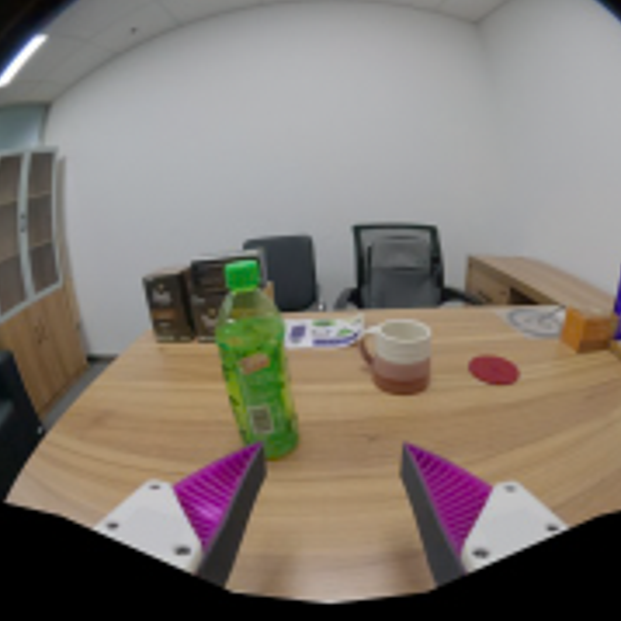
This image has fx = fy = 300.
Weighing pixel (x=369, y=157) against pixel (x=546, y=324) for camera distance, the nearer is pixel (x=546, y=324).
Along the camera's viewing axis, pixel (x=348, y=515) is 22.1 cm out.
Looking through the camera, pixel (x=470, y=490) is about 8.5 cm away.
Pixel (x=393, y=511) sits 21.7 cm from the camera.
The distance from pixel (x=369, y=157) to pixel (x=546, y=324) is 133.8 cm.
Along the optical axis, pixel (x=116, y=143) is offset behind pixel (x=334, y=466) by 124.7 cm.
